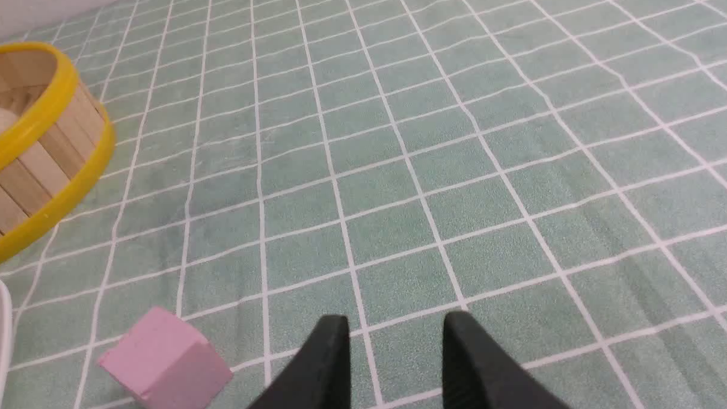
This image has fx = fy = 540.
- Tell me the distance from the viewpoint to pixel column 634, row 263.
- ~25.7 cm
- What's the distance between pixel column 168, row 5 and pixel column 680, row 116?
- ~59.2 cm
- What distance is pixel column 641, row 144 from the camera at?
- ~31.4 cm
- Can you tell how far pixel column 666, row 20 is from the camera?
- ~40.1 cm
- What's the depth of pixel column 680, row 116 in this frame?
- ~32.3 cm
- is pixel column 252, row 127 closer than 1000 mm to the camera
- yes
